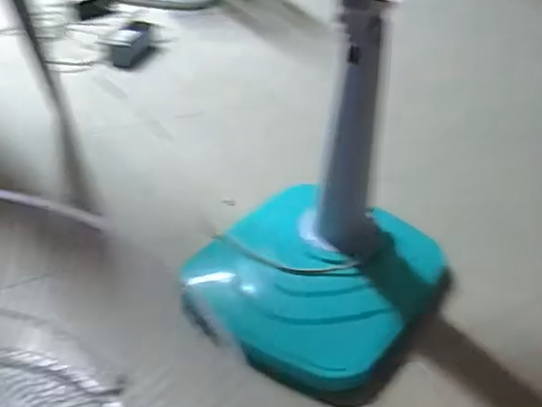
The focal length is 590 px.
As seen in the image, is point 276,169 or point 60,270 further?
point 276,169

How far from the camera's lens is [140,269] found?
75.4cm

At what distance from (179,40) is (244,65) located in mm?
196

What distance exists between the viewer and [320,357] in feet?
2.084

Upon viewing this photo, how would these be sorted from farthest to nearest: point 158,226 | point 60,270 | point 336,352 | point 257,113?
1. point 257,113
2. point 158,226
3. point 60,270
4. point 336,352

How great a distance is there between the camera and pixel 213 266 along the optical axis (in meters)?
0.718

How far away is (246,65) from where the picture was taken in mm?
1164

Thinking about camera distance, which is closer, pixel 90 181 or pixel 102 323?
pixel 102 323

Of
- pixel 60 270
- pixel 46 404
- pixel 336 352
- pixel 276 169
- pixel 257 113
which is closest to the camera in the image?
pixel 46 404

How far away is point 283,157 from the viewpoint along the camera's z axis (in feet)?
3.070

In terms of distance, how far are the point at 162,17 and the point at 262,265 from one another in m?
0.881

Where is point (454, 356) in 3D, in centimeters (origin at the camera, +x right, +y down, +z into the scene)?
(20.7, 17.2, 65.9)

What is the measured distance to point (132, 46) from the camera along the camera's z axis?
1.244 metres

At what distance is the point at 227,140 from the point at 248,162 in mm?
66

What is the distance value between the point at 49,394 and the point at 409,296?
39.5cm

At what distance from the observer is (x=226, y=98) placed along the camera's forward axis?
106.5 cm

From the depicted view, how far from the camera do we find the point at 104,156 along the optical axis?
936 millimetres

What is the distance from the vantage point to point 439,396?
613mm

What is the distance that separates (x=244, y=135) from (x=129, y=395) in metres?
0.492

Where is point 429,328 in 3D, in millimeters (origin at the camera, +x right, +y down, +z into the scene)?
(187, 147, 690)

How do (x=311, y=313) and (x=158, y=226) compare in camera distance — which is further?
(x=158, y=226)

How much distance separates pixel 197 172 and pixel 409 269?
14.75 inches

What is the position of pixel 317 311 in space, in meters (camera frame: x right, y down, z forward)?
(0.053, 0.122, 0.670)
